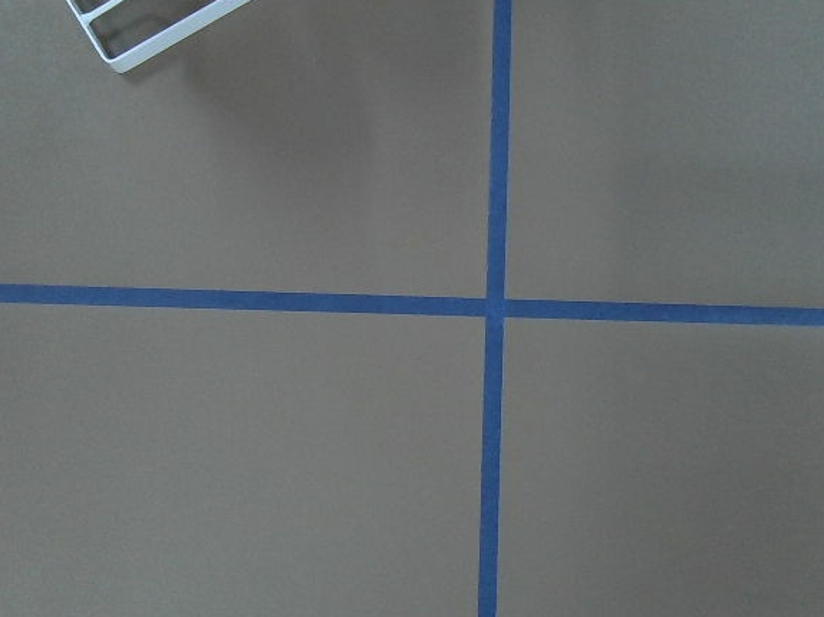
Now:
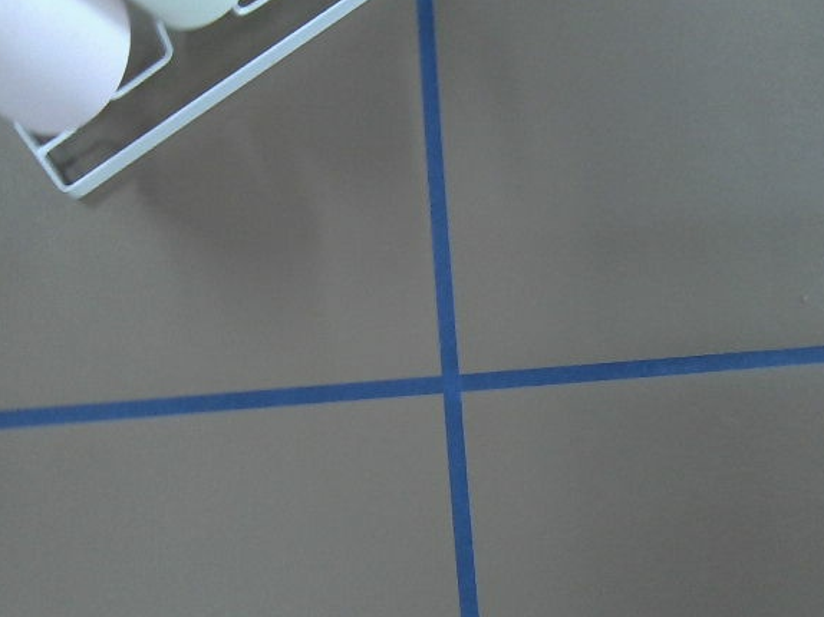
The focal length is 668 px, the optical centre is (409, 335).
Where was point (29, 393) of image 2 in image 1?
[57, 274]
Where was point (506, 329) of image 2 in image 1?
[557, 257]
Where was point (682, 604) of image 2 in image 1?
[703, 553]
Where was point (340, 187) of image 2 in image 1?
[399, 89]
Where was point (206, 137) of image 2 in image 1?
[261, 20]
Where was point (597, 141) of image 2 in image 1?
[676, 67]
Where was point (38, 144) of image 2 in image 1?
[82, 8]
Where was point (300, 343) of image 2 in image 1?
[342, 250]
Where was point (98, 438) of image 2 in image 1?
[125, 327]
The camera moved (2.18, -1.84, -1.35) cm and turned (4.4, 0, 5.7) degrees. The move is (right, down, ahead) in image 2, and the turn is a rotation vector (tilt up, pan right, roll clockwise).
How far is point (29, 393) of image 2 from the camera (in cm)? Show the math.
Same point in image 1: (57, 274)
Lens distortion: small
Without the rotation = (57, 274) rotated by (-4.4, 0, -5.7) degrees = (56, 361)
Shift in y = 361 - 393 = -32 px
Pixels from centre = 361 - 335 = 26 px
Depth = (focal length · move down - pixels from centre · move ahead) / shift = (668 · (-1.84) - 26 · (-1.35)) / (-32) = (-1229.12 - (-35.1)) / (-32) = -1194.02 / (-32) = 37.3 cm
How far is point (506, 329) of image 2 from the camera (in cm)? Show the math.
Same point in image 1: (557, 257)
Lens distortion: small
Without the rotation = (557, 257) rotated by (-4.4, 0, -5.7) degrees = (550, 294)
Shift in x = 550 - 506 = 44 px
Pixels from centre = 550 - 409 = 141 px
Depth = (focal length · move right - pixels from centre · move ahead) / shift = (668 · 2.18 - 141 · (-1.35)) / 44 = (1456.24 - (-190.35)) / 44 = 1646.59 / 44 = 37.4 cm
